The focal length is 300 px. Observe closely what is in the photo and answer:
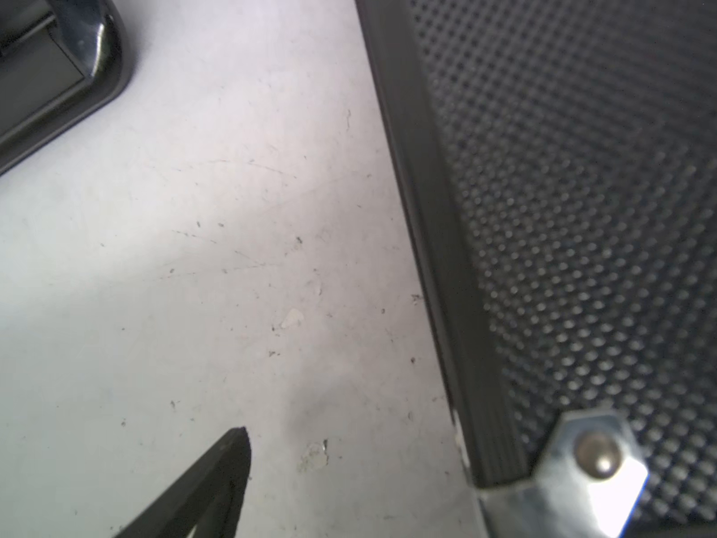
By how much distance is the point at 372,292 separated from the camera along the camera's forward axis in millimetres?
101

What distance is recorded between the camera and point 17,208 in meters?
0.135

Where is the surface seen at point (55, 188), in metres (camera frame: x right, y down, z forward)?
(-0.128, -0.032, 0.132)

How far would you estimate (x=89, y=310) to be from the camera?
0.124 metres

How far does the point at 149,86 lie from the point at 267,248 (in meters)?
0.084

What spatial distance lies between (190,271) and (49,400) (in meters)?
0.077

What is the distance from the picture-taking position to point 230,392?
0.358 ft

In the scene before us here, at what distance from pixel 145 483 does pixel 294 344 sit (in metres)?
0.075

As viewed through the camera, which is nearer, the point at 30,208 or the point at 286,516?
the point at 286,516

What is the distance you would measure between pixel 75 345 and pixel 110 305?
2.1cm

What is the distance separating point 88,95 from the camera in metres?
0.129

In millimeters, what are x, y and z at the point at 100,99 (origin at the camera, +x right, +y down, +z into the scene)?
(-108, -66, 129)

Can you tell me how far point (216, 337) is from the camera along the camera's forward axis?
112mm

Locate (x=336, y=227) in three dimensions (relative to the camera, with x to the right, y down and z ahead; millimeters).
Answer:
(-7, -14, 106)

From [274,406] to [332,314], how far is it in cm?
3.6

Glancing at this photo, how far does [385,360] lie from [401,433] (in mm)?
22

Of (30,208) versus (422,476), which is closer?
(422,476)

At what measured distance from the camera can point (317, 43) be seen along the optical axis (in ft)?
0.368

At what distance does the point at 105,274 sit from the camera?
0.124 metres

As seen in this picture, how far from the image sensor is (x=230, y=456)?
0.273 feet

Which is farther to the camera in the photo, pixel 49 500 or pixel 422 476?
pixel 49 500
